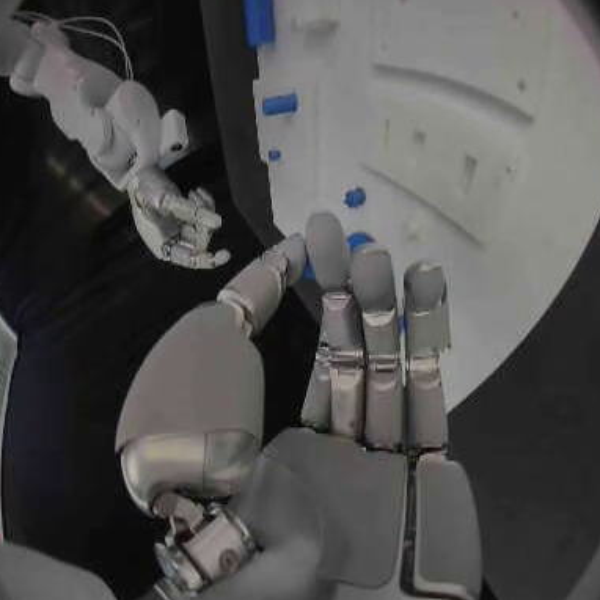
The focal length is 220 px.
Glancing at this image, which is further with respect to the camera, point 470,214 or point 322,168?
point 322,168

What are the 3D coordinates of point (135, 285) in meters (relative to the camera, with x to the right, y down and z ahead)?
(-0.801, -0.064, 0.857)

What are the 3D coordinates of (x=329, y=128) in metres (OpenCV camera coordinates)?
(0.028, -0.131, 0.178)

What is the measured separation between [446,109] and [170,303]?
0.944 metres

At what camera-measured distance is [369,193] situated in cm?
17.3

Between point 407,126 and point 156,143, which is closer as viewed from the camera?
point 407,126

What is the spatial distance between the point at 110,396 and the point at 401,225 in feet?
2.998

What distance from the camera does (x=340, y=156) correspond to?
0.183 meters

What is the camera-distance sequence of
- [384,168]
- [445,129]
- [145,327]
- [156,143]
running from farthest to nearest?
[145,327], [156,143], [384,168], [445,129]

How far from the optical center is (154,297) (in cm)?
81.3

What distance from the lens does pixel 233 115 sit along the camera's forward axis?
382 millimetres

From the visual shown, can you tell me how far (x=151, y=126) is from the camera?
19.0 centimetres

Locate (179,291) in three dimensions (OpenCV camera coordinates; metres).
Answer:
(-0.513, -0.032, 0.827)

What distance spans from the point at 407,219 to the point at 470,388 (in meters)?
0.130

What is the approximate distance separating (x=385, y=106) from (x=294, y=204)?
0.631 feet

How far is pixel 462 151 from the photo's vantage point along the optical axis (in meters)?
0.091

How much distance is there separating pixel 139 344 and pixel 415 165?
3.022ft

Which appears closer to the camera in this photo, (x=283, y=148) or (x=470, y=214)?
(x=470, y=214)

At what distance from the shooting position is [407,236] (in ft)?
0.518

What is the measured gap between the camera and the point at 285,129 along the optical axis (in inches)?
8.76

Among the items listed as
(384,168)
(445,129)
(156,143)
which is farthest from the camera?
(156,143)

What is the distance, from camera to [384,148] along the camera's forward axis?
0.137m

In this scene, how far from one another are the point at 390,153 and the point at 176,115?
261 millimetres
